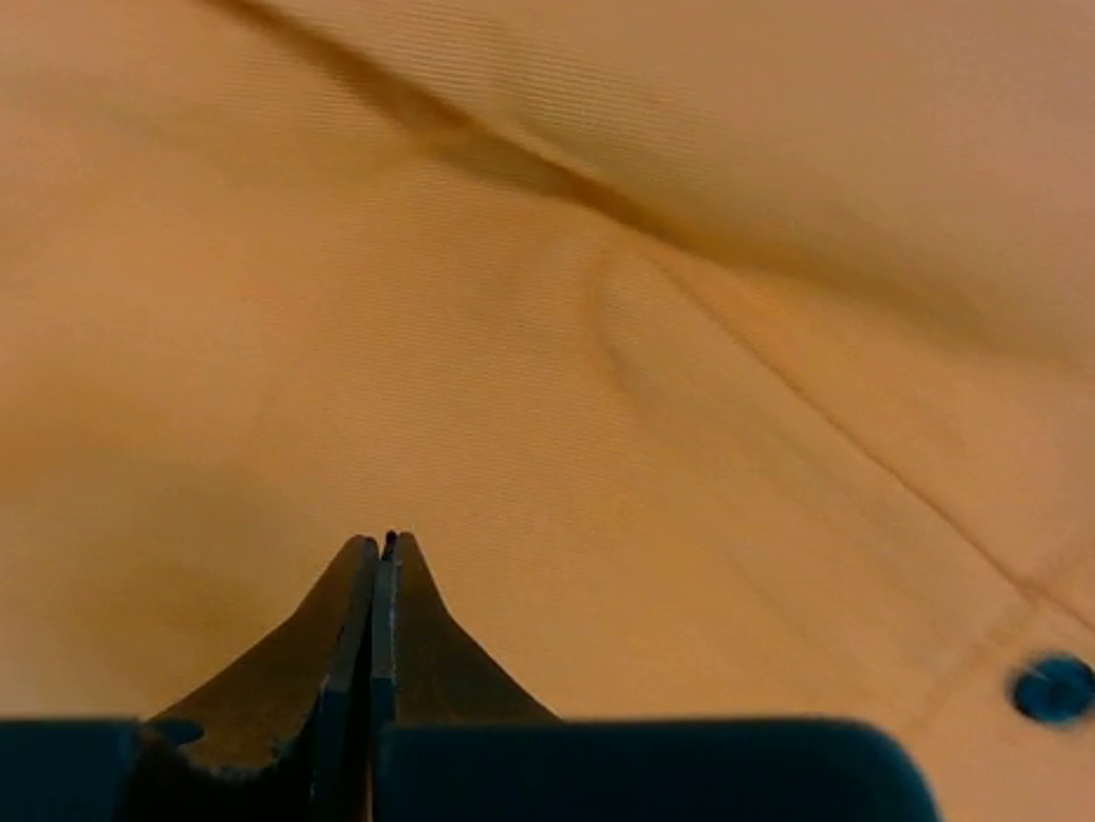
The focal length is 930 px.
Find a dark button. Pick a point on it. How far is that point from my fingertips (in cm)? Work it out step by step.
Where the fingertips would meet: pixel (384, 556), depth ≈ 14.9 cm
Dark button: pixel (1056, 686), depth ≈ 23.9 cm
Forward = object depth - fingertip depth = 23.9 - 14.9 = 9.0 cm
Right of the fingertips ≈ 17.1 cm
Down from the fingertips ≈ 4.6 cm
Total distance = sqrt(forward^2 + right^2 + down^2) = sqrt(9.0^2 + 17.1^2 + 4.6^2) = 19.9 cm
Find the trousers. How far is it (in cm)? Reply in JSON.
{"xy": [366, 217], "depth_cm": 24.0}
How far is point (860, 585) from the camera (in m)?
0.24
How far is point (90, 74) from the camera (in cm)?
24.0
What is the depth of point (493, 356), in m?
0.24
